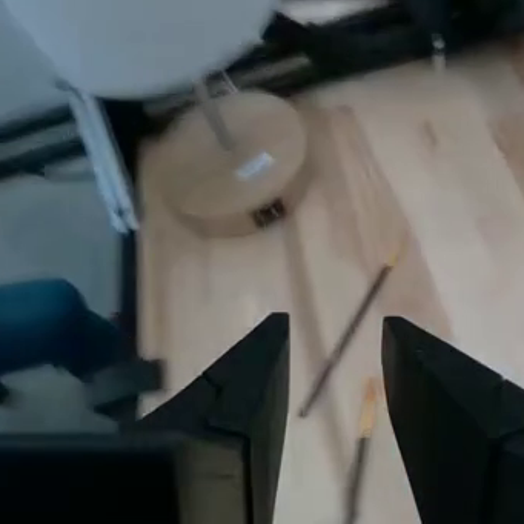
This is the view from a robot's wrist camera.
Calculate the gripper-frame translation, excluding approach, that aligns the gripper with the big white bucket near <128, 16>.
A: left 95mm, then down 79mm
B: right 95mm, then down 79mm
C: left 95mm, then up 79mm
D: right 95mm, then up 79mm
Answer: C: left 95mm, then up 79mm
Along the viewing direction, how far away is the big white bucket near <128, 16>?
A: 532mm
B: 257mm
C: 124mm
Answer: B: 257mm
